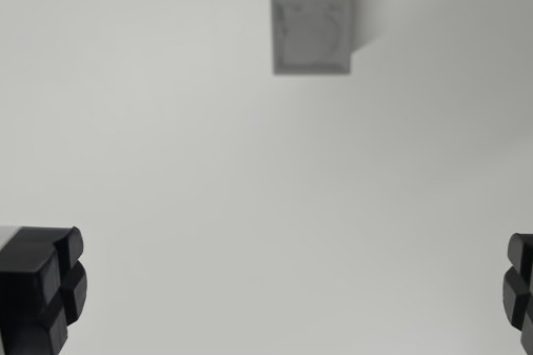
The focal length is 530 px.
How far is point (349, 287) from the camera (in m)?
0.477
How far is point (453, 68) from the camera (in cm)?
41.7
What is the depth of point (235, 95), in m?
0.425
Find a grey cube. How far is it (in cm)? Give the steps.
Location: (313, 20)
Edge pixels: (273, 31), (352, 31)
Size in the image = 352 − 273 = 79 px
True size ≈ 5.3 cm
Distance = focal length × true size / size in the image = 530 × 5.3 / 79 = 35.6 cm
